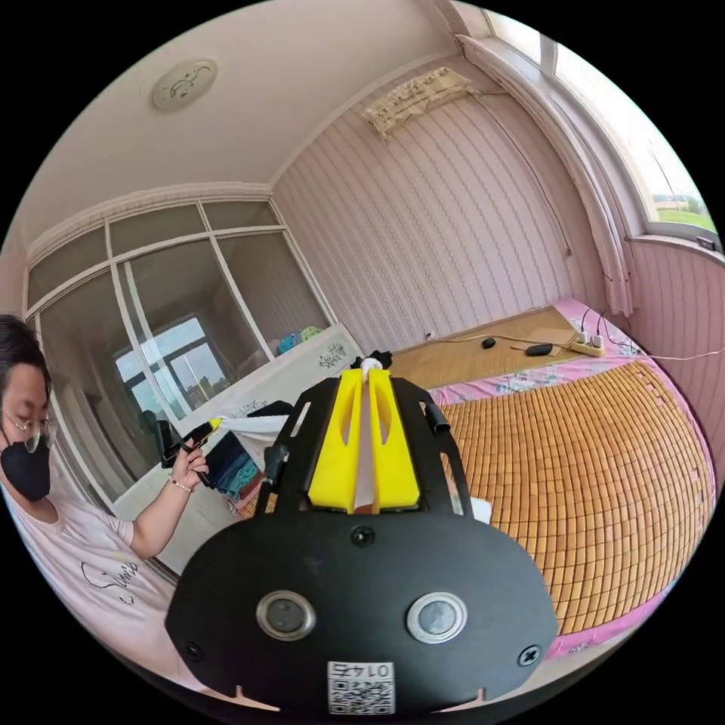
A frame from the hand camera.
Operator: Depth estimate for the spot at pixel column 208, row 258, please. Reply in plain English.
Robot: The camera is 1.67m from the spot at pixel column 208, row 258.
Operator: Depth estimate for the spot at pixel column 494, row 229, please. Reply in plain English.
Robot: The camera is 1.25m from the spot at pixel column 494, row 229.
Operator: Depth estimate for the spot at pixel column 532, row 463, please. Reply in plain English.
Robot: The camera is 0.49m from the spot at pixel column 532, row 463.
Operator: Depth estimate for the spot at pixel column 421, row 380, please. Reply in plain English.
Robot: The camera is 1.37m from the spot at pixel column 421, row 380.
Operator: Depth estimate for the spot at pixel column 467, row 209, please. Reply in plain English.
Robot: The camera is 1.27m from the spot at pixel column 467, row 209.
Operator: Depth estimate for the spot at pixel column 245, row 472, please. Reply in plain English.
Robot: The camera is 1.11m from the spot at pixel column 245, row 472.
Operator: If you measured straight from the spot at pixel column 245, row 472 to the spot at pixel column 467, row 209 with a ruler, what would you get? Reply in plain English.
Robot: I'd say 2.45m.
